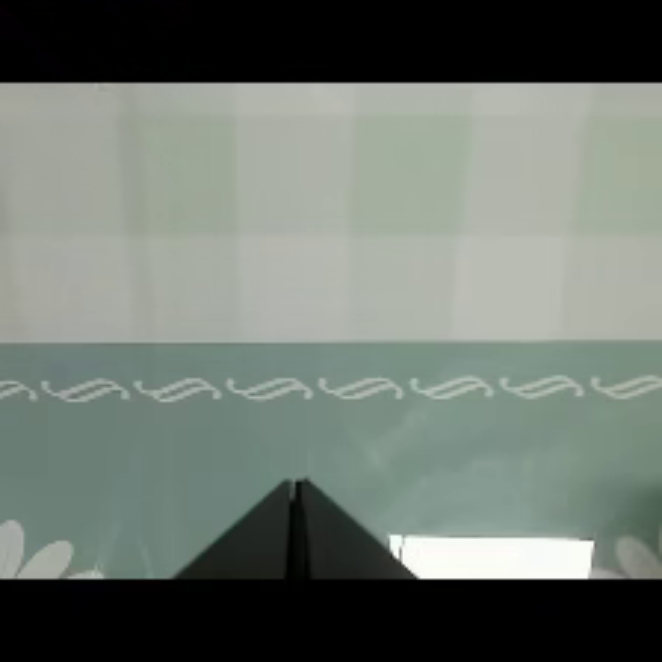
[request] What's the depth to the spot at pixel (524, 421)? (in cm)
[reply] 27.9
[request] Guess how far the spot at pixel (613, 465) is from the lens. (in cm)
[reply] 28.7
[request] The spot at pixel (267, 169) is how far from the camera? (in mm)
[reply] 242
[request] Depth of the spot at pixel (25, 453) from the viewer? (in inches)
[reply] 11.1
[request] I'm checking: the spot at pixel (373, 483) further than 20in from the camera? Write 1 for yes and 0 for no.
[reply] 0
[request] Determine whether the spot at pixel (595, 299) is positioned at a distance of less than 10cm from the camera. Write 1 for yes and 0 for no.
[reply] 0
